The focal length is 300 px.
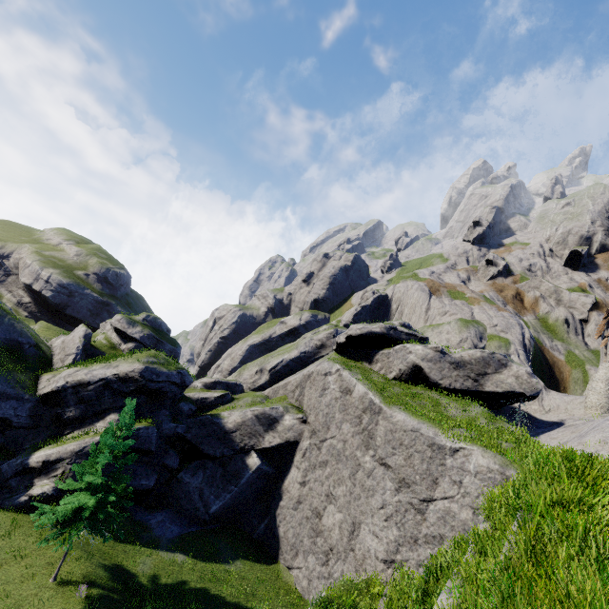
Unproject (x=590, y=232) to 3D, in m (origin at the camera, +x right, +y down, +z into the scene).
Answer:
(67.03, -16.84, 71.38)

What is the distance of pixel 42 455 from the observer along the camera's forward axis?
2339 cm

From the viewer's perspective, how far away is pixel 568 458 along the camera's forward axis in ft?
30.7

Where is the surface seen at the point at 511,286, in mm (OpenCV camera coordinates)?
(42204, -3590, 62094)

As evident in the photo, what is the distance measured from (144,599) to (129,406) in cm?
1160

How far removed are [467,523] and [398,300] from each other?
4454 centimetres

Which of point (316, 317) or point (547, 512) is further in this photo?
point (316, 317)

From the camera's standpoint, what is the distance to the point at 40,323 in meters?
41.9

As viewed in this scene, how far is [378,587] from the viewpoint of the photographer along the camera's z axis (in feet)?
55.2

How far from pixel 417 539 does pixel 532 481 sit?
1405cm

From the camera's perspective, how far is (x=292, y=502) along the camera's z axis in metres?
28.4

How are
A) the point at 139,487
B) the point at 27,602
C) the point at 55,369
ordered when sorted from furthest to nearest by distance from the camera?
the point at 55,369
the point at 139,487
the point at 27,602

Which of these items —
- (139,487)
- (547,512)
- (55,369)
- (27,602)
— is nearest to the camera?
(547,512)

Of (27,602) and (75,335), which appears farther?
(75,335)

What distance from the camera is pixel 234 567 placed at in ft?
79.5

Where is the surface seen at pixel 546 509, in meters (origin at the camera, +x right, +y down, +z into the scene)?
(5.40, 4.57, 6.79)

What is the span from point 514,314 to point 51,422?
215 ft

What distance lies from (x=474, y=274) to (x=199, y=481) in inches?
2606

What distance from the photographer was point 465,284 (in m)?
64.2

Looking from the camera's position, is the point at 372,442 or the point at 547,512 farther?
the point at 372,442

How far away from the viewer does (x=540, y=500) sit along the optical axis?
7.04 m

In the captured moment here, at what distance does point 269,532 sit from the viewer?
2873 centimetres

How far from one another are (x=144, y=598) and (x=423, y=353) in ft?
89.0
